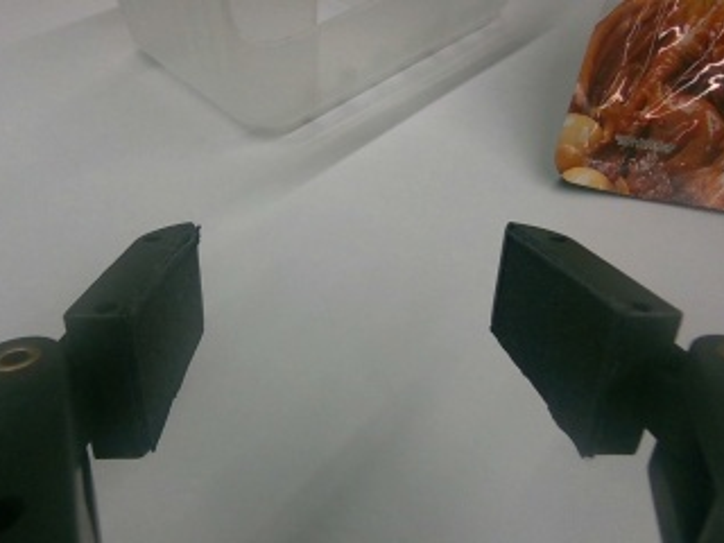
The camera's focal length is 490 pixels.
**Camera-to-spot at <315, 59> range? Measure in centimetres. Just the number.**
22.1

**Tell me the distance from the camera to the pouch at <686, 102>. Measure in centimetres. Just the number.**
24.5

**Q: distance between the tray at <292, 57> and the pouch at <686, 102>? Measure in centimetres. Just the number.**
18.6

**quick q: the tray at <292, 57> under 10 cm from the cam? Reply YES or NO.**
NO

